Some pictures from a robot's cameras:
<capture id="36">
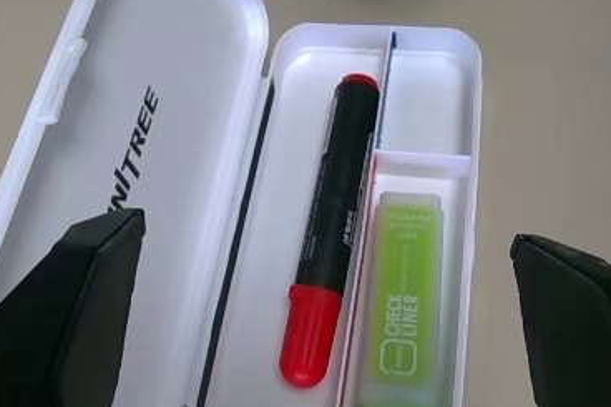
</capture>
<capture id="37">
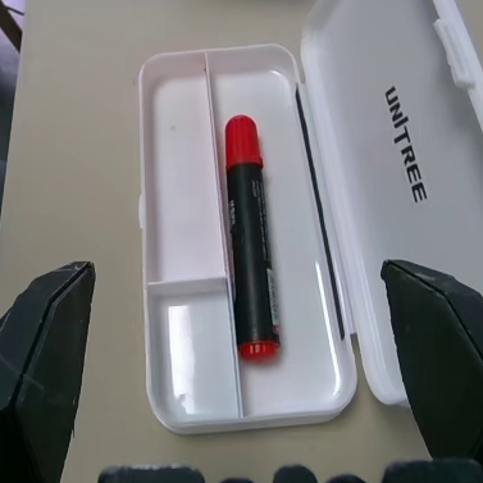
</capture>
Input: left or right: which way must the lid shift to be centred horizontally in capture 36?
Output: right
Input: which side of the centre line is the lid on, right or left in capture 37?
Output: right
